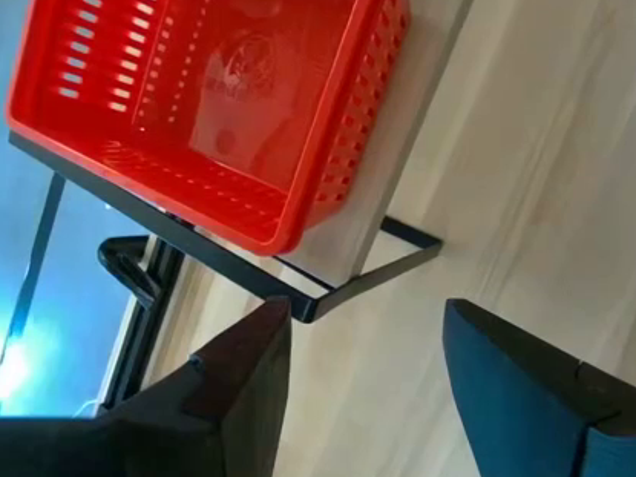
Q1. Which one is deeper in the image, point (x=383, y=8) or point (x=247, y=34)? Reply in plain English.
A1. point (x=247, y=34)

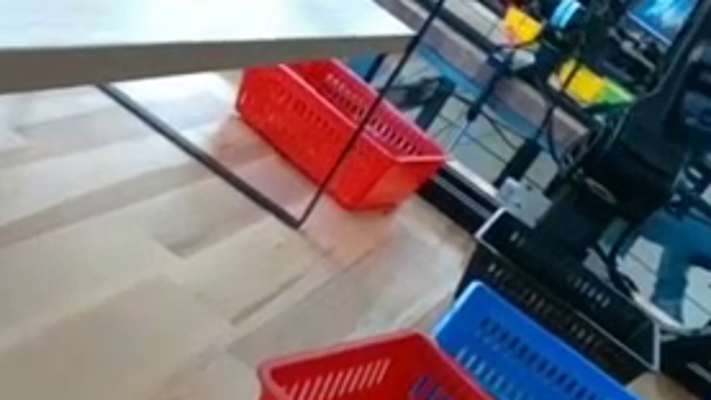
Q2. Which one is deeper in the image, point (x=437, y=260) or point (x=355, y=383)? Reply in plain English.
A2. point (x=437, y=260)

